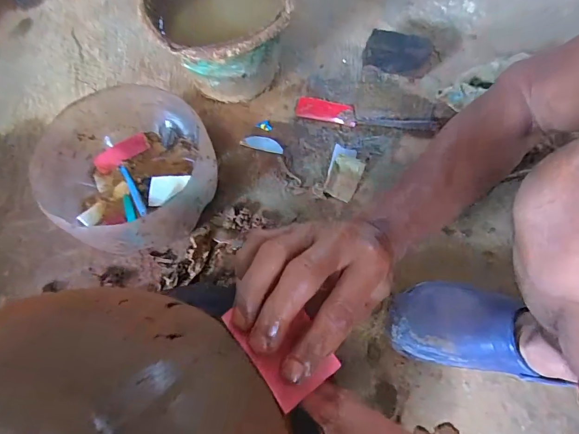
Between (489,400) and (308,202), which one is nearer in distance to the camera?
(489,400)

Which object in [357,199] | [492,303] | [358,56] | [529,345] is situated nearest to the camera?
[529,345]

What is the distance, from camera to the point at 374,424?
0.219 m

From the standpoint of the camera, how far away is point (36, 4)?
0.850m

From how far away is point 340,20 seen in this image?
771 millimetres

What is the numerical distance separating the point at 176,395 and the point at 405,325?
0.365 meters

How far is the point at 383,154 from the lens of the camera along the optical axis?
622 millimetres

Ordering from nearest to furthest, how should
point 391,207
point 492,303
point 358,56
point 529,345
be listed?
point 391,207 < point 529,345 < point 492,303 < point 358,56

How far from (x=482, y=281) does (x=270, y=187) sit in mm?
361

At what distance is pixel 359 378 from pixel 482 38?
68.9cm

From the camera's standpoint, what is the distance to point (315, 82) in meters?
0.681

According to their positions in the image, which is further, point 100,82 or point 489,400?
point 100,82

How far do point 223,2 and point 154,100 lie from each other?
260 millimetres

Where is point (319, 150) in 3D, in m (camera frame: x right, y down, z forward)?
(0.053, -0.118, 0.635)

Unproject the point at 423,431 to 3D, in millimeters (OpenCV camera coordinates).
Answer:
(171, 274, 460)

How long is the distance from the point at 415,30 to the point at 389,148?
333 millimetres

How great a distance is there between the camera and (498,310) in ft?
1.418

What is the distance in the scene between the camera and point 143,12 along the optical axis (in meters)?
0.558

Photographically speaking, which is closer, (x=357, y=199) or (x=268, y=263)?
(x=268, y=263)

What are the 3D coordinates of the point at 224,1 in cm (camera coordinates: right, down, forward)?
(-12.2, -40.8, 67.8)

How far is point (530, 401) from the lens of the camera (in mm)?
467

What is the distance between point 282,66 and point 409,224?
0.512 metres

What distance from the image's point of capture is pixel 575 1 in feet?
2.459
